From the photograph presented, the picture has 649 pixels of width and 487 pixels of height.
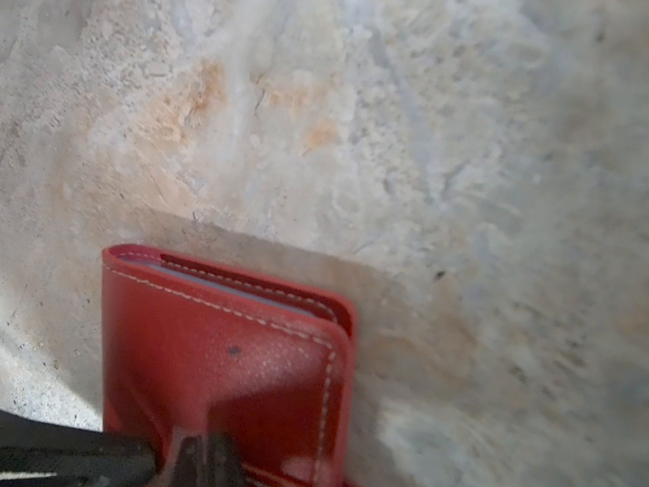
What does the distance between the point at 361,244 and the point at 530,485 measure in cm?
4.9

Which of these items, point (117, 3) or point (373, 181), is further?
point (117, 3)

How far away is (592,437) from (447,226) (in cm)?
3.8

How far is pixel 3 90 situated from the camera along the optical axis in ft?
0.47

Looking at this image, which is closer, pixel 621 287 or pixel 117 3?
pixel 621 287

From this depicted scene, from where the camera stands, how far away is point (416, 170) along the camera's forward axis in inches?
3.41

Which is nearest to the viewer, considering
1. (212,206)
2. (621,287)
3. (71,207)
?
(621,287)

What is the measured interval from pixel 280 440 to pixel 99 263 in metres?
0.08

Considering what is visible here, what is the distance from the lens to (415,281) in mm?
89

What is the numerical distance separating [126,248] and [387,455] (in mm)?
85

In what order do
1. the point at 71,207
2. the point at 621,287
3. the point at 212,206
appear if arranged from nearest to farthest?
the point at 621,287 < the point at 212,206 < the point at 71,207

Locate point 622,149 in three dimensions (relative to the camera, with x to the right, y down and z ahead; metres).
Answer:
(0.042, -0.014, 0.076)

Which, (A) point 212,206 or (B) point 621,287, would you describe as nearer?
(B) point 621,287

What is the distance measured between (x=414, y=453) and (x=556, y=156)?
2.32 inches

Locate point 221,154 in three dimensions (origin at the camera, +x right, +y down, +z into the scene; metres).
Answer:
(-0.027, -0.022, 0.103)

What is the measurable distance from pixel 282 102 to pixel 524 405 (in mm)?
72

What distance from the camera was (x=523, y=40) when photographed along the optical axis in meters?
0.08

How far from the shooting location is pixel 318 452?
9.2 centimetres

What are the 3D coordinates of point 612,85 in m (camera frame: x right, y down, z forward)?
(0.041, -0.023, 0.075)

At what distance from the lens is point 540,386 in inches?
3.31

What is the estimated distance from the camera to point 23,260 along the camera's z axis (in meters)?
0.15

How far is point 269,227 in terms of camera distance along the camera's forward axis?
0.10 metres

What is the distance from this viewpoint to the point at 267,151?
0.10 meters
